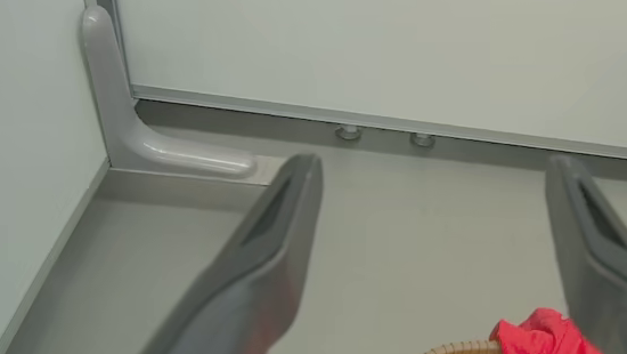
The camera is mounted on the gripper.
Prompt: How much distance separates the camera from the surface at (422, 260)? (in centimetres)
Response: The surface at (422, 260) sits about 67.5 cm away.

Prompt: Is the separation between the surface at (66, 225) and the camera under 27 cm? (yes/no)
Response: no

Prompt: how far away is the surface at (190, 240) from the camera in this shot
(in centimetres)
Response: Estimated at 68.4 cm.

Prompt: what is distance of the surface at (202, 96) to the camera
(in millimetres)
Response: Somewhere near 750 mm.

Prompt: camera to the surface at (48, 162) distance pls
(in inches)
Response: Somewhere near 20.7 in.

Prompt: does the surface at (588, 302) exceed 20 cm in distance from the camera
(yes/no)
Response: no

